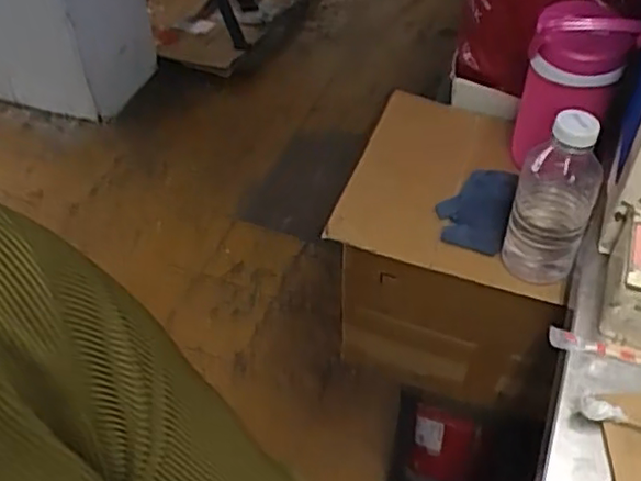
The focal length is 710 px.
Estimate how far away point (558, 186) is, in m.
0.811
